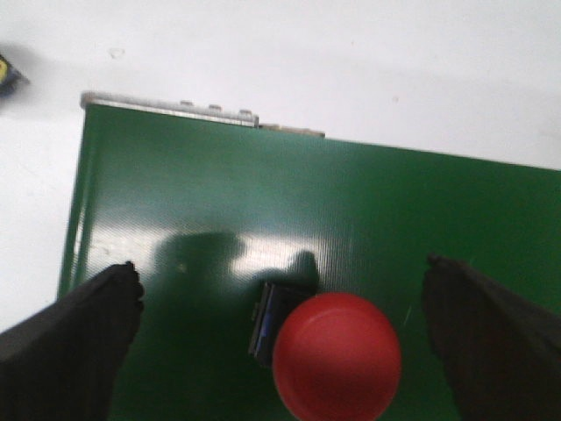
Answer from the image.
Question: Can you tell me whether the surface at column 298, row 231 or the surface at column 344, row 360 is closer to the camera?
Answer: the surface at column 344, row 360

Question: Range to the surface at column 110, row 260, in centimeters?
Answer: 18.7 cm

Question: What distance separates the surface at column 7, row 165 from the camera, in centimeters?
Answer: 24.8 cm

